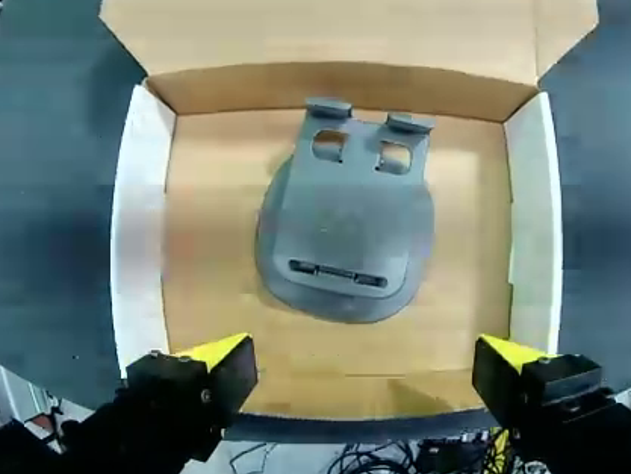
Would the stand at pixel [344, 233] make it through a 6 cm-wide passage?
No.
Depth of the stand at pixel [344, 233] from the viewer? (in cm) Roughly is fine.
The stand at pixel [344, 233] sits 13 cm from the camera.
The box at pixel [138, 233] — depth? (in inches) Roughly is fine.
The camera is separated from the box at pixel [138, 233] by 5 in.
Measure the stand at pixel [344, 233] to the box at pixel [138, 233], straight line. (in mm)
The actual distance between the stand at pixel [344, 233] and the box at pixel [138, 233] is close to 106 mm.
